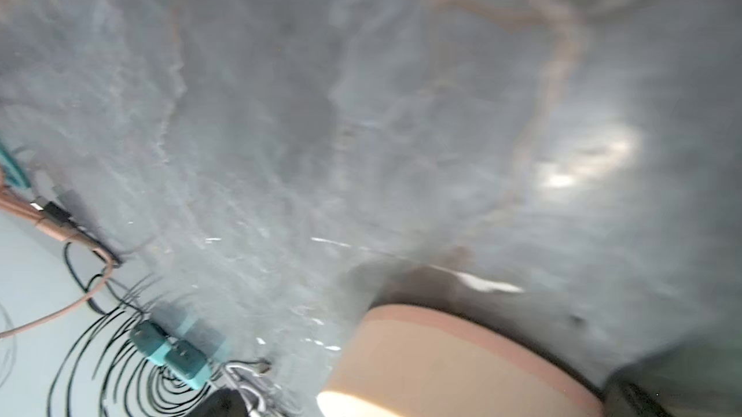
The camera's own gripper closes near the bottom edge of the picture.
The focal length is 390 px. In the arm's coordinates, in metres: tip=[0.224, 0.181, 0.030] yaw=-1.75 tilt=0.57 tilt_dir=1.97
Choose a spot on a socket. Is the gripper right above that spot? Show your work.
Socket: pixel (460, 410)
Where the gripper would land: (422, 403)
Offset right in the image ≈ 0.009 m
Offset up in the image ≈ 0.003 m
Image right, in the arm's axes = (cos(yaw), sin(yaw)) = (cos(-1.75), sin(-1.75)) = (-0.178, -0.984)
Image up, in the arm's axes = (-sin(yaw), cos(yaw)) = (0.984, -0.178)
Move = offset right · image right + offset up · image up = 0.009 · (-0.178, -0.984) + 0.003 · (0.984, -0.178) = (0.001, -0.009) m
Target = tip + move = (0.224, 0.181) + (0.001, -0.009) = (0.225, 0.172) m
Distance to move = √(0.001² + (-0.009)²) = 0.009 m
Lined up (within 0.02 m)? 0.009 < 0.02, so yes
